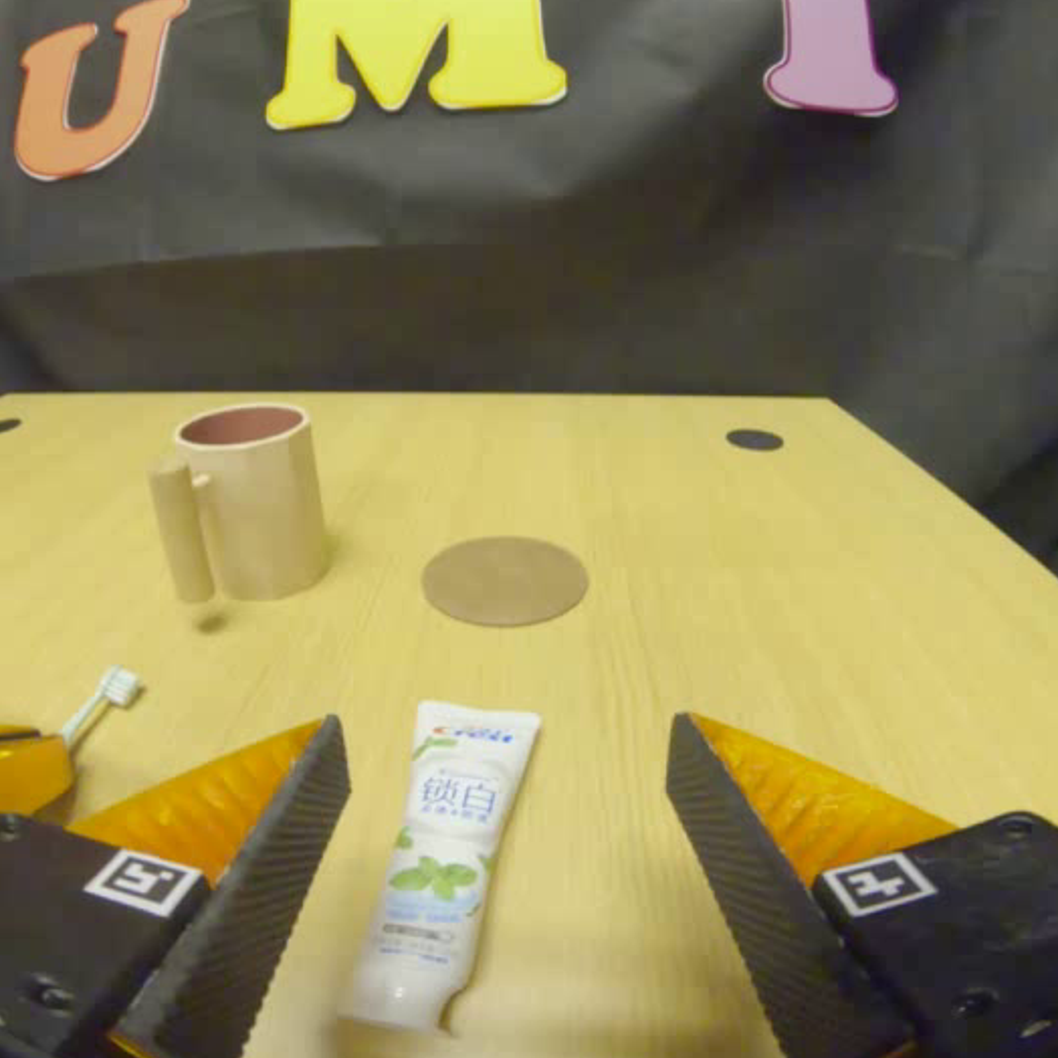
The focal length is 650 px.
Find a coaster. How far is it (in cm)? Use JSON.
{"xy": [505, 578], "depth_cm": 33.7}
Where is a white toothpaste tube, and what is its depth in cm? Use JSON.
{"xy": [443, 859], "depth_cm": 15.7}
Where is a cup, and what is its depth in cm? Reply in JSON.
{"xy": [247, 503], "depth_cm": 29.3}
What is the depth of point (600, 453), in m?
0.516
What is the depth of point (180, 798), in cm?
9.2
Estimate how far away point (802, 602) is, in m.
0.305
